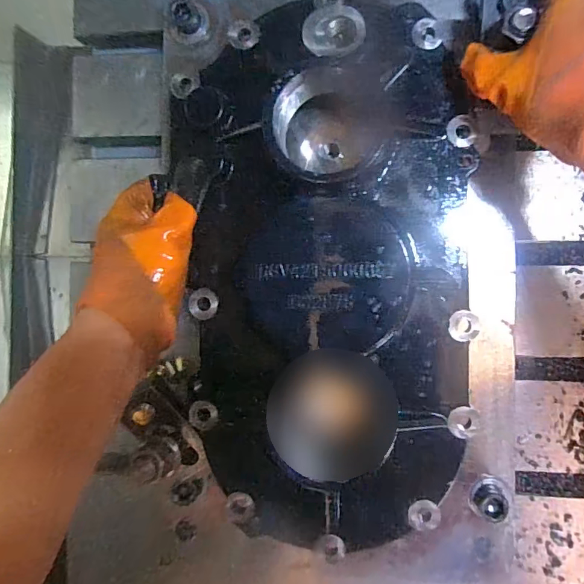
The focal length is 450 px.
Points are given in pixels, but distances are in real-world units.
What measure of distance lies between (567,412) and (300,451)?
0.763 ft

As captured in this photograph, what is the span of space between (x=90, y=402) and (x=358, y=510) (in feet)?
0.668

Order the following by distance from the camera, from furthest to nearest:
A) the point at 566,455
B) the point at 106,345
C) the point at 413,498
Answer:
the point at 566,455
the point at 413,498
the point at 106,345

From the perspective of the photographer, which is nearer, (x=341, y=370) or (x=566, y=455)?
(x=341, y=370)

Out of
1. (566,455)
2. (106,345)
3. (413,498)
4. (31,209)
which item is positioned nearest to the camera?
(106,345)

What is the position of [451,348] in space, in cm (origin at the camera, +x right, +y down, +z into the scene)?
(11.6, 4.0, 31.8)

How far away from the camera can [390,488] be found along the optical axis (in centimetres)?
33.5

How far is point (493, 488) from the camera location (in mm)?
358

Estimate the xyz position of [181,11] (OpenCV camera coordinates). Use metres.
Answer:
(-0.094, -0.238, 0.376)

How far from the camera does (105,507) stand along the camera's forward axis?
0.459m

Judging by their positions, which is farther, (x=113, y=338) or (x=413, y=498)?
(x=413, y=498)

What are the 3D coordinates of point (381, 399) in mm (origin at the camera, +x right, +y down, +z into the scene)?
(67, 80, 335)

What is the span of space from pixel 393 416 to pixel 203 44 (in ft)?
1.157

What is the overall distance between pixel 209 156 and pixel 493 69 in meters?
0.202

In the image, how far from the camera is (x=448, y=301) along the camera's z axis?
31.6 centimetres

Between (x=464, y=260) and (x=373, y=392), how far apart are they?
0.119 metres

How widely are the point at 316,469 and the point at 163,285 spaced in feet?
0.583

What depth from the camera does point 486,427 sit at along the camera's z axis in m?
0.356

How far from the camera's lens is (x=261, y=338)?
352 millimetres

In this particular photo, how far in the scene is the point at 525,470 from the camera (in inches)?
14.99

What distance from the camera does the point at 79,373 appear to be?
0.944ft

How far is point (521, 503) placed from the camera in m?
0.381

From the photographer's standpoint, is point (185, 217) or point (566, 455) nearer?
point (185, 217)
